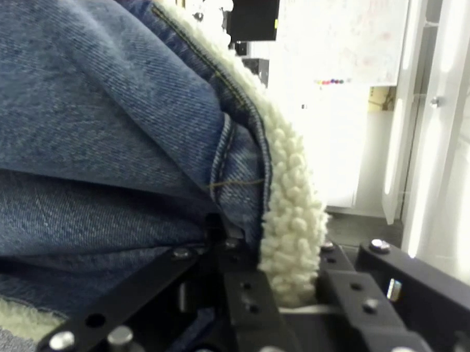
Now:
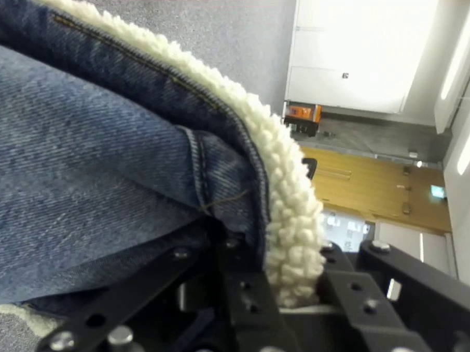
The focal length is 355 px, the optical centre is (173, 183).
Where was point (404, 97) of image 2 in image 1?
[354, 192]
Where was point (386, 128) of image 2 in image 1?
[344, 220]
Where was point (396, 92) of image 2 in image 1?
[346, 188]
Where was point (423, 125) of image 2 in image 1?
[375, 217]
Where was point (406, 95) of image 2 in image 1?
[355, 191]
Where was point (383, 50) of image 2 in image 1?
[328, 153]
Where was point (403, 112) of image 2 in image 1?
[356, 205]
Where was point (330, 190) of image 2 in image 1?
hidden
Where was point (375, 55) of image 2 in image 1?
[322, 156]
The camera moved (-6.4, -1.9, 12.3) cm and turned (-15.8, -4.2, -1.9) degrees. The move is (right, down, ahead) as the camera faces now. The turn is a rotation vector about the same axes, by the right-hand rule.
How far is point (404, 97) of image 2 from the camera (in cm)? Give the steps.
Match in image 1: (354, 192)
Lens distortion: small
Corrected for the turn = (354, 192) rotated by (15.8, 4.2, 1.9) degrees = (396, 97)
Disparity in x = 396 - 404 = -8 px, too small to triangulate
Estimated depth ~ 588.5 cm
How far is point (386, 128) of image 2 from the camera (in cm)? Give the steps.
Match in image 1: (344, 220)
Lens distortion: small
Corrected for the turn = (344, 220) rotated by (15.8, 4.2, 1.9) degrees = (379, 127)
Disparity in x = 379 - 386 = -7 px, too small to triangulate
Estimated depth ~ 629.1 cm
